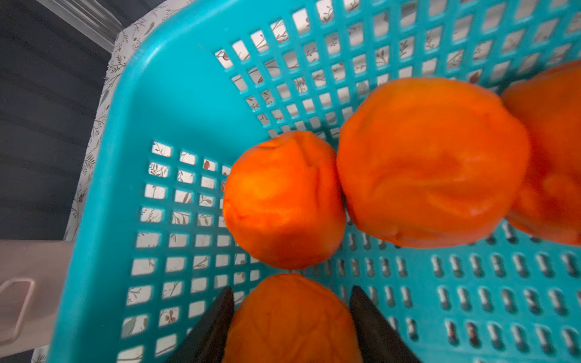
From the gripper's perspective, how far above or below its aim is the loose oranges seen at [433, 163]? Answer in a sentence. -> From the hand camera's perspective, the loose oranges seen at [433, 163] is offset from the gripper centerline by 63 mm up.
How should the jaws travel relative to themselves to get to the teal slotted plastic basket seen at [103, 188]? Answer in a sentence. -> For the jaws to reach the teal slotted plastic basket seen at [103, 188], they need to travel 75 mm left, 49 mm up and 9 mm forward.
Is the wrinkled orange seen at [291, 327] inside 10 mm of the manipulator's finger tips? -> nope
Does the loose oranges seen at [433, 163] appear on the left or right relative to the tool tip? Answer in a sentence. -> The lateral correction needed for the loose oranges seen at [433, 163] is to the right.
